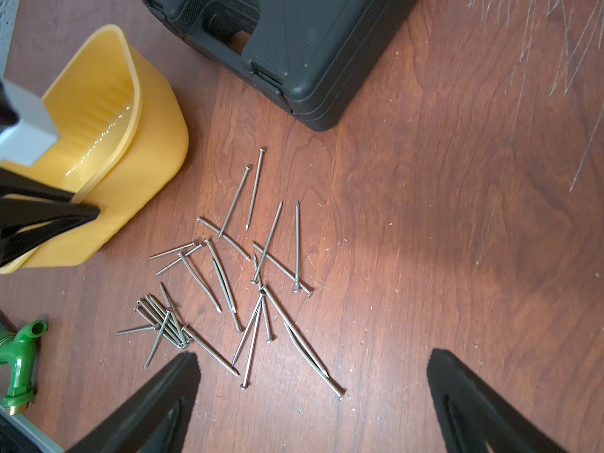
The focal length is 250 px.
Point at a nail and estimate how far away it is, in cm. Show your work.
Location: (245, 167)
Opposite edges: (218, 239), (248, 166)
Size in the image = sqrt((248 - 218)**2 + (239 - 166)**2) = 79 px
Physical size ~ 7.2 cm
Distance from the camera = focal length * physical size / size in the image = 250 * 7.2 / 79 = 22.8 cm
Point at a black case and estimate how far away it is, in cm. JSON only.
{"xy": [316, 46], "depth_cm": 16.5}
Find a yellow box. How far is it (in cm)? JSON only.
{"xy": [117, 154], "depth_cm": 21.0}
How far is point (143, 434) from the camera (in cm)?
6.7
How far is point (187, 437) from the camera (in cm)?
24.6
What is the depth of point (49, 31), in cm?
41.4
